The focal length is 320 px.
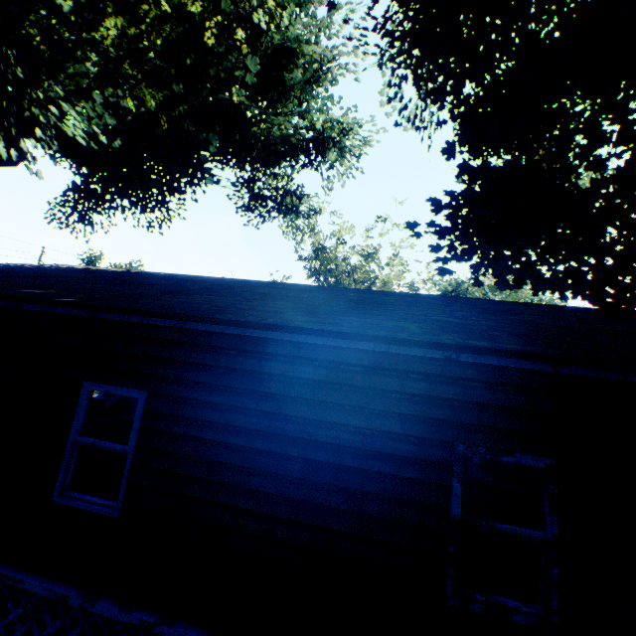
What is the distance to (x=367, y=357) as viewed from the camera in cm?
394

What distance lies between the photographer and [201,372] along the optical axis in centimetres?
428

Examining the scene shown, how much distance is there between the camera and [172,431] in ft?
13.7

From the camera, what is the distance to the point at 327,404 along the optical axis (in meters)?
3.91

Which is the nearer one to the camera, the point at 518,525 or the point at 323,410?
the point at 323,410

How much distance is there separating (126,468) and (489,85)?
11.3 m

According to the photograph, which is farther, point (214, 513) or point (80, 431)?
point (80, 431)

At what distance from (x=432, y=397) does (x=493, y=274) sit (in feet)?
11.0

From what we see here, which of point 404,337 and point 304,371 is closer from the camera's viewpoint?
point 404,337

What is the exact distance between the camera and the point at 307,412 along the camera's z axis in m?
3.93

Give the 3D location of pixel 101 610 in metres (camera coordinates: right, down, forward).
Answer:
(-2.56, 3.47, 3.77)

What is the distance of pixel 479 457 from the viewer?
12.3 m

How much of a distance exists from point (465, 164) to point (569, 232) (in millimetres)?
2799

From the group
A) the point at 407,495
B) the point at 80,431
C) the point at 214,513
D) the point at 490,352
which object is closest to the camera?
the point at 490,352

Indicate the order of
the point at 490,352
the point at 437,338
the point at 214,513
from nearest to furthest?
the point at 490,352
the point at 437,338
the point at 214,513

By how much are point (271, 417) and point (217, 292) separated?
2417 millimetres

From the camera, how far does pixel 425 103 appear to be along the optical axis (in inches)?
408

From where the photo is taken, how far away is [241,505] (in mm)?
3844

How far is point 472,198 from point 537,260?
9.06 feet

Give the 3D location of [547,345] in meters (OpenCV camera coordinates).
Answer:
(1.98, 0.24, 2.74)

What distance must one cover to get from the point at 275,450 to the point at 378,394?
1.43 meters

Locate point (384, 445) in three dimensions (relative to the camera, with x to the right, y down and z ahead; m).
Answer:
(0.77, 1.49, 3.71)

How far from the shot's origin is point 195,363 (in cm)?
432
